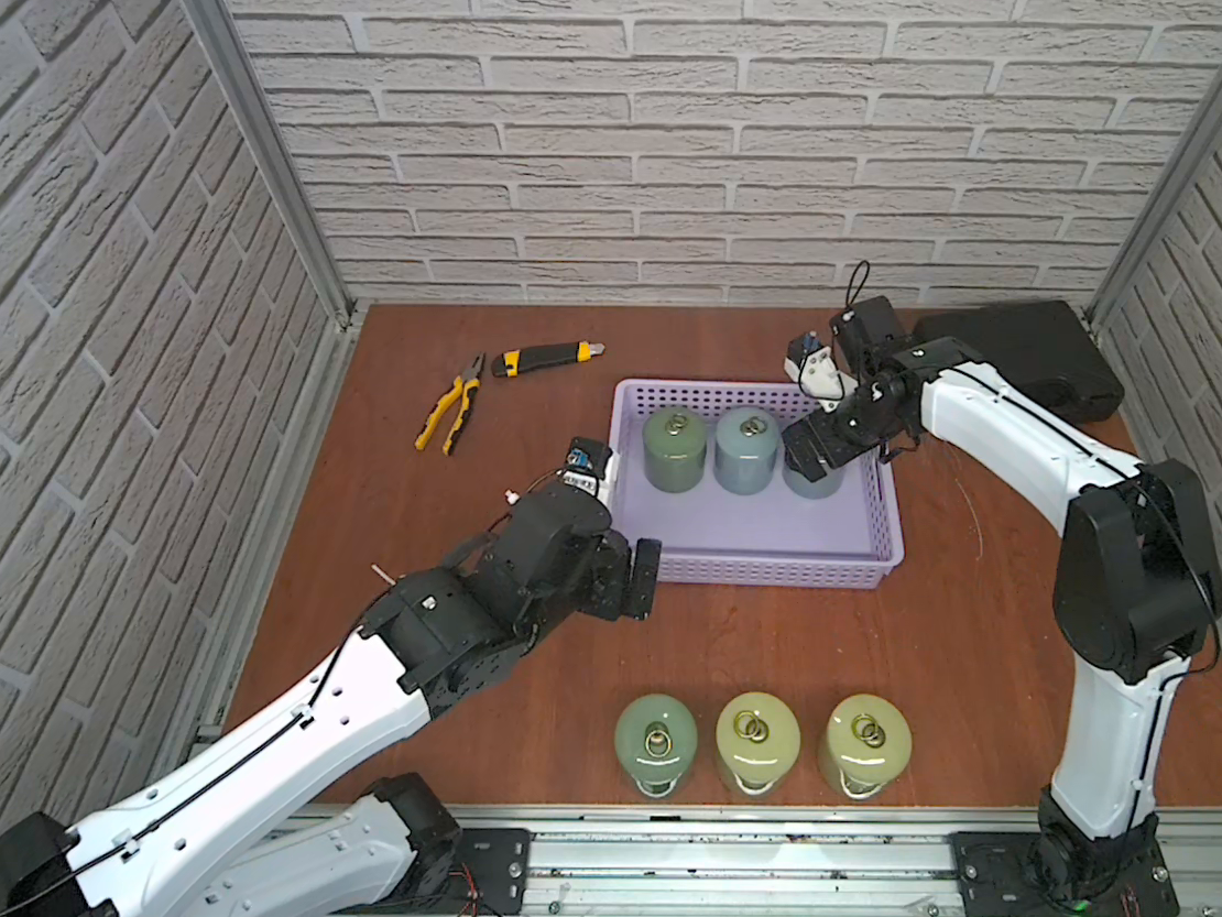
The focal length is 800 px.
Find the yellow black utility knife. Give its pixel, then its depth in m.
(508, 366), 1.139 m
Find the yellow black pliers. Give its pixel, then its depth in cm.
(460, 396), 109.9 cm
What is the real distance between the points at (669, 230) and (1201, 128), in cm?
69.3
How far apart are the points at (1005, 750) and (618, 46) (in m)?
0.90
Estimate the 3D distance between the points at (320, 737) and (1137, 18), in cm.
106.1
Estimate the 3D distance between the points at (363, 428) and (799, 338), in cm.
61.5
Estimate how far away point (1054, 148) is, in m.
1.06
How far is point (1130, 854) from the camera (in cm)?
65.8
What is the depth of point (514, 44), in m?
0.94
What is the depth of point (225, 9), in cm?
90.2
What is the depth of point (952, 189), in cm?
111.2
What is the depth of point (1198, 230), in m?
1.05
